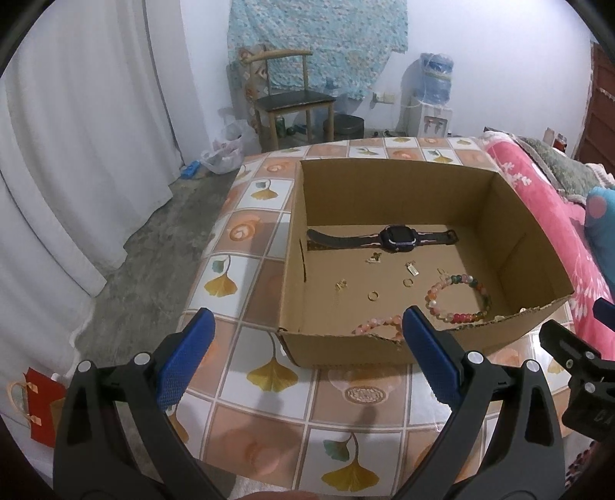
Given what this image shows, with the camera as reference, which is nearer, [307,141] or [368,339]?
[368,339]

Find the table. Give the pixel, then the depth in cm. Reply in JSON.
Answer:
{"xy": [269, 385], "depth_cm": 21.0}

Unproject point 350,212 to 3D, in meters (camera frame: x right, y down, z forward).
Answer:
(0.060, -0.048, 0.335)

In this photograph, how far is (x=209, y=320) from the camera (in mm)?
101

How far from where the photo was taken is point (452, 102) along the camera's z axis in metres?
1.368

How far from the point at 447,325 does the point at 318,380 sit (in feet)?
0.525

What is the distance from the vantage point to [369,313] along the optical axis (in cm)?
25.5

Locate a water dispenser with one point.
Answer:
[430, 99]

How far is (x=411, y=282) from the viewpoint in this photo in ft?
0.904

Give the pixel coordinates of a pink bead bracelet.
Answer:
(377, 322)

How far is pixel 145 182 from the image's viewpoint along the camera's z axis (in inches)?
42.77

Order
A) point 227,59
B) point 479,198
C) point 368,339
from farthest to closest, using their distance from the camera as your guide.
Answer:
point 227,59, point 479,198, point 368,339

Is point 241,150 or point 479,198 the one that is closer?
point 479,198

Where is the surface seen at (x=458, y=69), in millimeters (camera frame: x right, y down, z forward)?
(1141, -1345, 1141)

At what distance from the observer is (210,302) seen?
0.278 m

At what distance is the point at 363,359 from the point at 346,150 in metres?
0.484

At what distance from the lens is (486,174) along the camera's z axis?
10.31 inches

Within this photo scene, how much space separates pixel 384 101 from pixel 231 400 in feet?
6.445

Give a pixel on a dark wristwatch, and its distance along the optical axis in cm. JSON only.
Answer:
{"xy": [384, 236], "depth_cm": 31.4}

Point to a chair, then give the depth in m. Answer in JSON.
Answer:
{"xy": [288, 99], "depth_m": 1.138}

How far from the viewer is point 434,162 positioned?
0.882ft

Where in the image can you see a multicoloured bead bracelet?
(457, 298)

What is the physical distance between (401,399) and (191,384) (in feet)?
0.739
